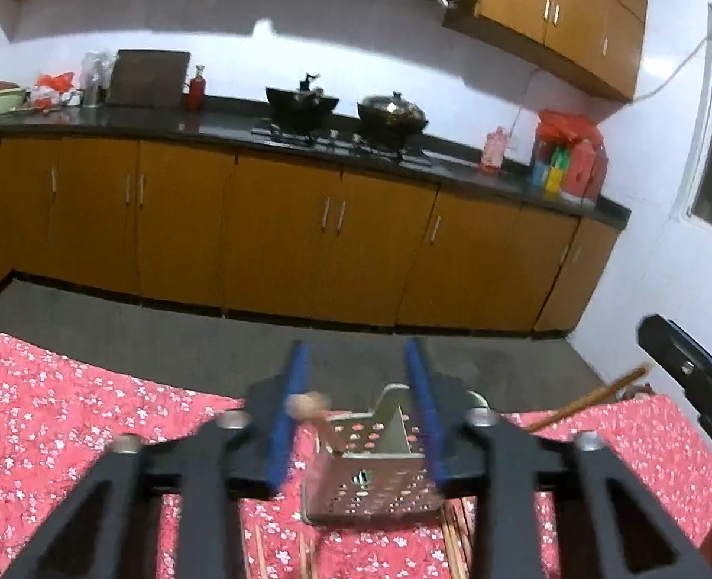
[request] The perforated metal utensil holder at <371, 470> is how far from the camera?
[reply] about 236 mm
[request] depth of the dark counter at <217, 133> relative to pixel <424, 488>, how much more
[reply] about 879 mm
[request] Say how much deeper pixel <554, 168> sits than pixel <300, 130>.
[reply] about 404 mm
